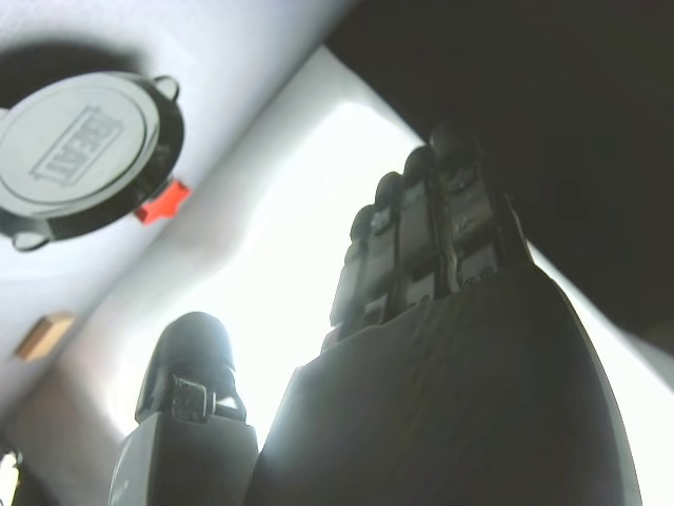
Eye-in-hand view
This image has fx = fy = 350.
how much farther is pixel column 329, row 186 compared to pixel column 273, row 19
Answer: 12.3 centimeters.
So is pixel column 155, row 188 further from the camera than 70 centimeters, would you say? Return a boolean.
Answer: False
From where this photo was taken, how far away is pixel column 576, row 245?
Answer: 48.2 centimeters.
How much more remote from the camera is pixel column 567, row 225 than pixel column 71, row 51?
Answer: 27.5 centimeters.
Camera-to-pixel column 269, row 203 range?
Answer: 44.9 centimeters.
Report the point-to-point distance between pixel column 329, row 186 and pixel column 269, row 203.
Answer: 8.1 centimeters.
